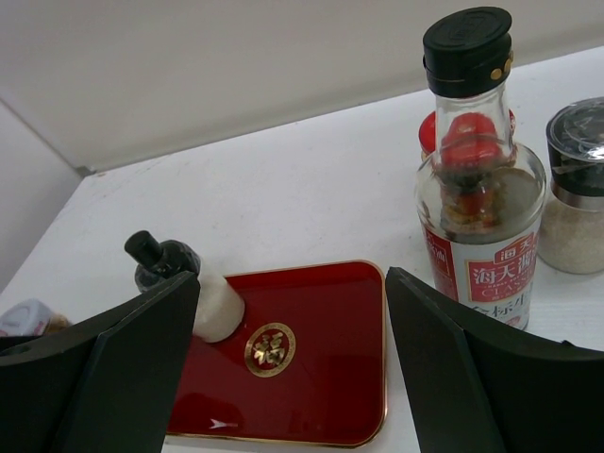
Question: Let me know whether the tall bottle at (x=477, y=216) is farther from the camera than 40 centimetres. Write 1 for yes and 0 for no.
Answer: 0

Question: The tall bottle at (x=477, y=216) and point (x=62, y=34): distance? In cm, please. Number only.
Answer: 70.1

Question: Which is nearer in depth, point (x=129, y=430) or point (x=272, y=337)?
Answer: point (x=129, y=430)

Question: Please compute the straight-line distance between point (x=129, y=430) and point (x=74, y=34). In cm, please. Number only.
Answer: 70.0

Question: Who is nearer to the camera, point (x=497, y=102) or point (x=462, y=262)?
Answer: point (x=497, y=102)

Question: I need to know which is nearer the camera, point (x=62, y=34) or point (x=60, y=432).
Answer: point (x=60, y=432)

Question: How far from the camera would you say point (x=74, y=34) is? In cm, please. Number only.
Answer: 59.1

